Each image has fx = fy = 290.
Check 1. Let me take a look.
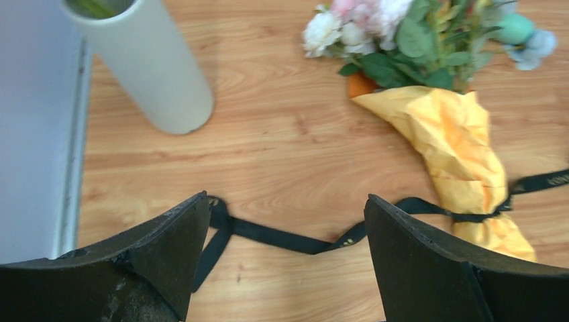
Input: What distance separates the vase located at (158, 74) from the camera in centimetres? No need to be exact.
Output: 30 centimeters
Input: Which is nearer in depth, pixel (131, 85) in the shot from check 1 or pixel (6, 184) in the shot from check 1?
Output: pixel (131, 85) in the shot from check 1
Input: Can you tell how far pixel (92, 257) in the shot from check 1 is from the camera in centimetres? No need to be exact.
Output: 7 centimeters
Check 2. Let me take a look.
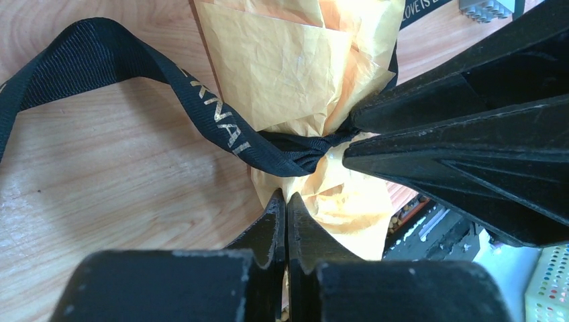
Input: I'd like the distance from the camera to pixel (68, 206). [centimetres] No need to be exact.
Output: 11 centimeters
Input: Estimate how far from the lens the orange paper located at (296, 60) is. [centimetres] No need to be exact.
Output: 11 centimeters
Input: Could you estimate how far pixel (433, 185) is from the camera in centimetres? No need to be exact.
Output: 11 centimeters
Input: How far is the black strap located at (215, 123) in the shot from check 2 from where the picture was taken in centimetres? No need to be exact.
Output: 11 centimeters
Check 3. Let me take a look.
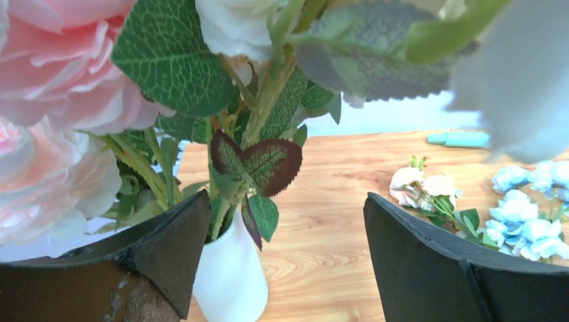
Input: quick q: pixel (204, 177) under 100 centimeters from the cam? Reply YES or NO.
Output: YES
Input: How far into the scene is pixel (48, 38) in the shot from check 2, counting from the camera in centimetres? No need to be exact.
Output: 10 centimeters
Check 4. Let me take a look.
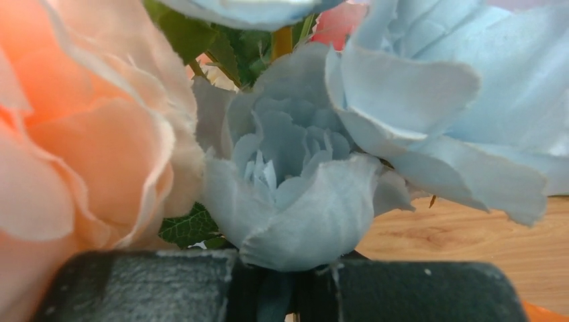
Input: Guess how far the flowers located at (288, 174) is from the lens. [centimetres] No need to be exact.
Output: 8 centimeters
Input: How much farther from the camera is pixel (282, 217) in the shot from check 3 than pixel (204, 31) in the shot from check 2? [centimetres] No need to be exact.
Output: 42 centimeters
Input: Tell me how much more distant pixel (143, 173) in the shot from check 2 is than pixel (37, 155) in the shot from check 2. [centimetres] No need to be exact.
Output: 2 centimeters
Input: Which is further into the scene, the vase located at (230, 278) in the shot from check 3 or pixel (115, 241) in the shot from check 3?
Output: the vase located at (230, 278) in the shot from check 3
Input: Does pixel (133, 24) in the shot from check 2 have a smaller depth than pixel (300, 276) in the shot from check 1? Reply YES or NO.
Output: YES
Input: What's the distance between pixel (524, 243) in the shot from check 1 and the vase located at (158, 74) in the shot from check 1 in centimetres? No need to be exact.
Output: 48 centimeters
